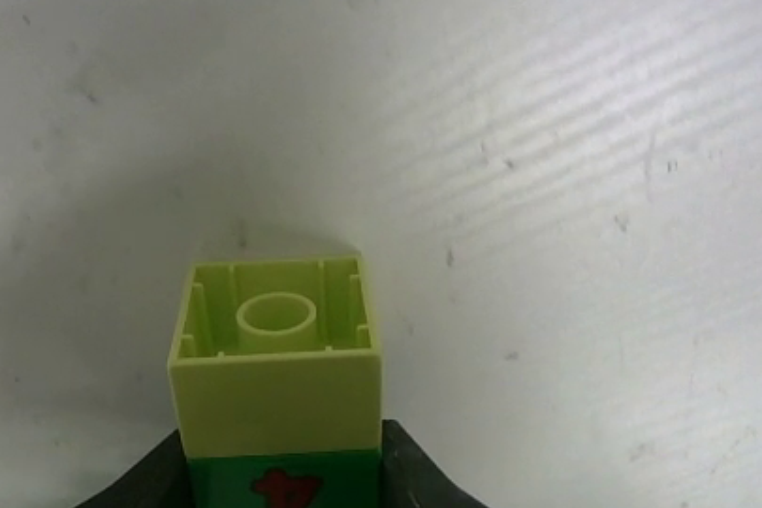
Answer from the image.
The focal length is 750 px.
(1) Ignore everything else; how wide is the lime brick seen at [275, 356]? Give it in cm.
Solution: 3.2 centimeters
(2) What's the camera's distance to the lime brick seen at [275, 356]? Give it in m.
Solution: 0.113 meters
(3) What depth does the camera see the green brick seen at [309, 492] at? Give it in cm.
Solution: 12.6 centimeters
